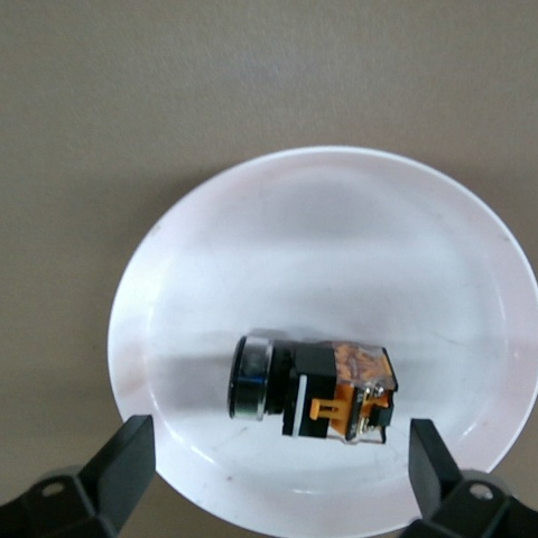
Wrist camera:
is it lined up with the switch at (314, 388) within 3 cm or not Yes.
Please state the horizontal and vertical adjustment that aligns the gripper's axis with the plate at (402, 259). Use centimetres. Aligning the claw with the plate at (402, 259) in the gripper's own frame takes 5.0 cm to the right and 6.1 cm up.
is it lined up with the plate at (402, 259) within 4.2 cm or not No.
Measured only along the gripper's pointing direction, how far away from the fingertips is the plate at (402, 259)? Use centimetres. Along the gripper's pointing direction, the plate at (402, 259) lies ahead of the fingertips by 3.3 cm.
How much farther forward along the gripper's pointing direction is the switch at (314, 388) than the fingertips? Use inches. The axial distance from the jaws to the switch at (314, 388) is 0.2 in.
